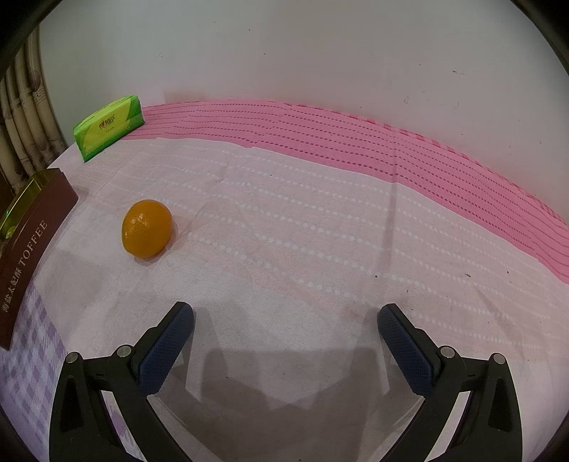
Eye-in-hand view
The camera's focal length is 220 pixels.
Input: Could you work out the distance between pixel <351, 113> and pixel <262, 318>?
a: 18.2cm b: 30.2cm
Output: b
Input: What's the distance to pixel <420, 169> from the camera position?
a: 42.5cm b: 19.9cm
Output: b
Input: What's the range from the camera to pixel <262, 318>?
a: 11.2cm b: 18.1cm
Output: a
